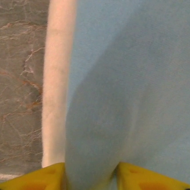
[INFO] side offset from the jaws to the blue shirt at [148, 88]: 3.9 centimetres to the right
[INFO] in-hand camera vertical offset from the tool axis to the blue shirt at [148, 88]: 2.9 centimetres up
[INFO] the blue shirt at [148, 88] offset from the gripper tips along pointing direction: 4.7 centimetres
